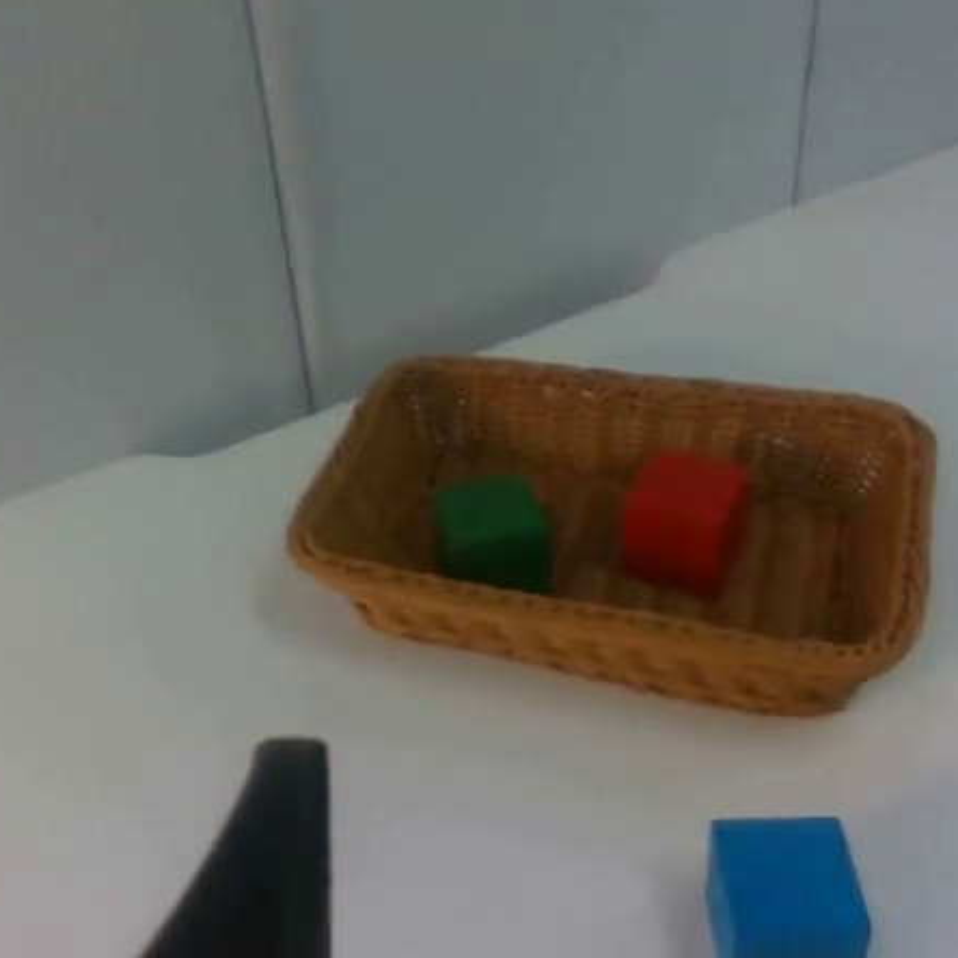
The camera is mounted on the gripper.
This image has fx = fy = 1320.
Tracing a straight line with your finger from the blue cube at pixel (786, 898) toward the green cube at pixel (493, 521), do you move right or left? left
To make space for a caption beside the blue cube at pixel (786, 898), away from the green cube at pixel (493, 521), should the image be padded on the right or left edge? right
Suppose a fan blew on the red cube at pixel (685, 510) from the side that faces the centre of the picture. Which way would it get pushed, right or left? right
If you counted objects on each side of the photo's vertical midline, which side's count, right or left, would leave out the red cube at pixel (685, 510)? left
